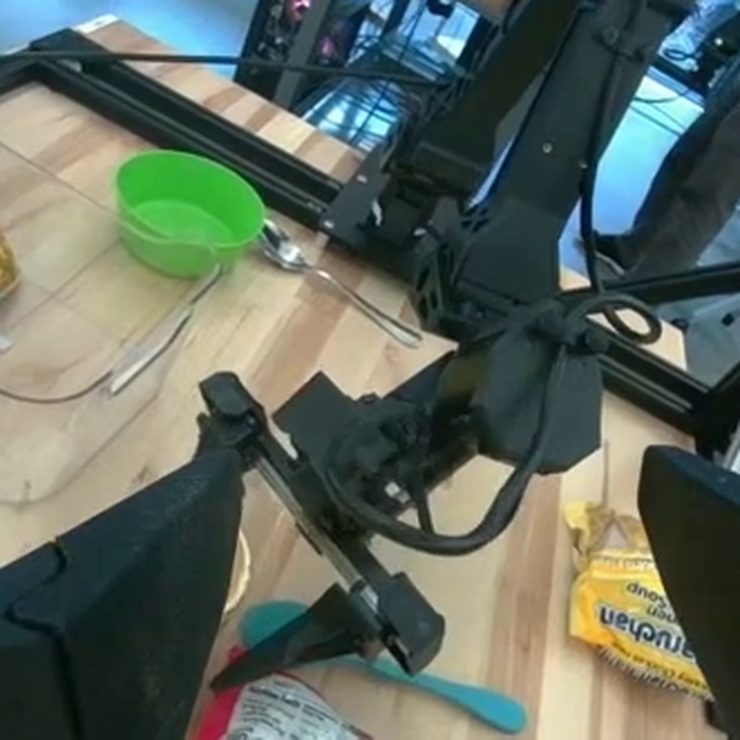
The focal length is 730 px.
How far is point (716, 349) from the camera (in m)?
2.661
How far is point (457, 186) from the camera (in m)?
0.628
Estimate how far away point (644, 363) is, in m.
0.737
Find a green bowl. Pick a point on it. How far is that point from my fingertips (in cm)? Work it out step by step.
Where the fingertips would meet: pixel (454, 471), depth ≈ 11.0 cm
Green bowl: pixel (191, 206), depth ≈ 61.3 cm
Ahead = object depth - fingertip depth = 61.3 - 11.0 = 50.3 cm
Right of the fingertips ≈ -17.6 cm
Down from the fingertips ≈ -13.6 cm
Distance = √(ahead² + right² + down²) = √(50.3² + (-17.6)² + (-13.6)²) = 55.0 cm
